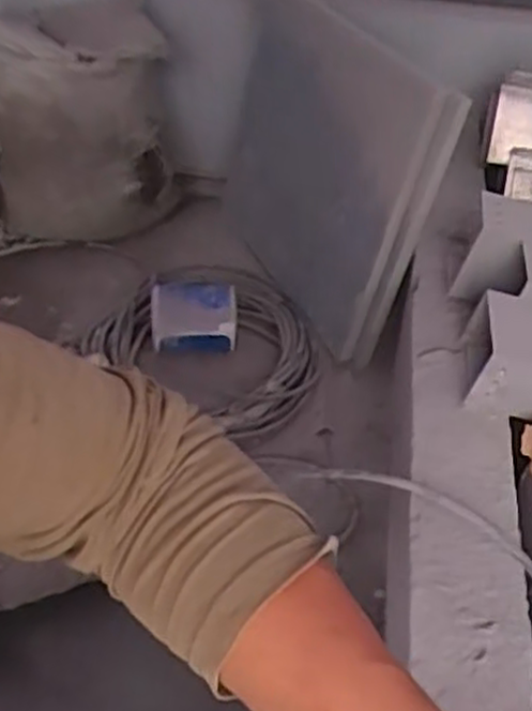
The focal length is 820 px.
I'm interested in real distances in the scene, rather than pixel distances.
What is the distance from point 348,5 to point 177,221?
19.31 inches

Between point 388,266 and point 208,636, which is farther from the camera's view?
point 388,266

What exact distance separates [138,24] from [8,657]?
1.08 m

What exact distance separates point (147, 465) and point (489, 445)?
59.5 cm

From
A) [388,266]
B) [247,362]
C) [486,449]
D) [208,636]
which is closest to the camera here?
[208,636]

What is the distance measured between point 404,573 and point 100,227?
853 mm

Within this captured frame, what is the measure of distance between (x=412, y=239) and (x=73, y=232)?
23.21 inches

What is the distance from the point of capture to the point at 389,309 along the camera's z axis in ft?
3.83

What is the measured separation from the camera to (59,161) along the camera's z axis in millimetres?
1327

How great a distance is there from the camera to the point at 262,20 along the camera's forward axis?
1297 mm

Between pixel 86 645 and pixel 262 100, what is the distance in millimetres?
1078

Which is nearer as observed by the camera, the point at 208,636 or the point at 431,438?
the point at 208,636

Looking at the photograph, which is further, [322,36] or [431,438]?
[322,36]

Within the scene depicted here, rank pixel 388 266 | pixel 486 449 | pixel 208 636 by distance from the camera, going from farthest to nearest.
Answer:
1. pixel 388 266
2. pixel 486 449
3. pixel 208 636

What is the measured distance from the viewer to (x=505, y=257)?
3.234 feet

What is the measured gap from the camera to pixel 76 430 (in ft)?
1.12

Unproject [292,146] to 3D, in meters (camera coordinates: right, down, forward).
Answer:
(0.043, -0.328, 1.311)

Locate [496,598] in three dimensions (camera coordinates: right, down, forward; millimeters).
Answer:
(212, 223, 740)

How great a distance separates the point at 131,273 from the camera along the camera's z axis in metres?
1.33

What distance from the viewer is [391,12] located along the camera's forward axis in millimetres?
1346

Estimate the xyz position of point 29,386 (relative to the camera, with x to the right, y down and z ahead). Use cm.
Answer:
(-9.3, 1.2, 32.6)

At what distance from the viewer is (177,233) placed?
1.53 meters

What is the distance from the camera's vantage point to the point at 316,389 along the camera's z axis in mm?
1178
